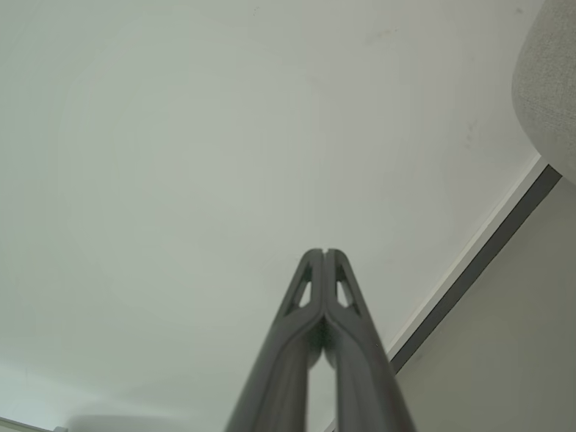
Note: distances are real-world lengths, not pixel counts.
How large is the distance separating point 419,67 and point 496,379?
559 mm

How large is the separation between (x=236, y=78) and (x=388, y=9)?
25.0 centimetres

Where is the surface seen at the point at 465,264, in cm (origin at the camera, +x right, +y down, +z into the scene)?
(36.4, 10.0, 69.7)

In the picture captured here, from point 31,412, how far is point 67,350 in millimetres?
311

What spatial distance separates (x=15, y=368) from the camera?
0.930m

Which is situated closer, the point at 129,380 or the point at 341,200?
the point at 341,200

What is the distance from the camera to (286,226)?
696mm

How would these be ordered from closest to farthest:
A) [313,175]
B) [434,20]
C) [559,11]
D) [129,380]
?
[559,11], [434,20], [313,175], [129,380]

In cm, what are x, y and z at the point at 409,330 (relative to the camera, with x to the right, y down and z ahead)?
(27.8, 26.5, 78.5)

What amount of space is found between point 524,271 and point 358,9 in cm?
54.4

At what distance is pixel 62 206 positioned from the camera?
0.717 meters

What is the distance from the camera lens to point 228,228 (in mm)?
710

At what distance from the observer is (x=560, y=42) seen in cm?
27.1

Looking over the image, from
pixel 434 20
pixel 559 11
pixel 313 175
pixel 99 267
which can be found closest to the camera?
pixel 559 11

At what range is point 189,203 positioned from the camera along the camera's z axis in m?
0.693

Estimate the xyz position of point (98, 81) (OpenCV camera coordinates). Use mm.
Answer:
(-300, -213, 612)

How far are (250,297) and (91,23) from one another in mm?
549

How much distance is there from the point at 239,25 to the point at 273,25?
0.050 m

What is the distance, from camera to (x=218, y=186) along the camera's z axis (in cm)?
67.3

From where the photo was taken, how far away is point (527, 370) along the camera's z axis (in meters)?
0.540

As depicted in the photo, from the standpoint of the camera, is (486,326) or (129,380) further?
(129,380)

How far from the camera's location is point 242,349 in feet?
2.772

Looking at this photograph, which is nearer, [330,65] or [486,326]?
[330,65]
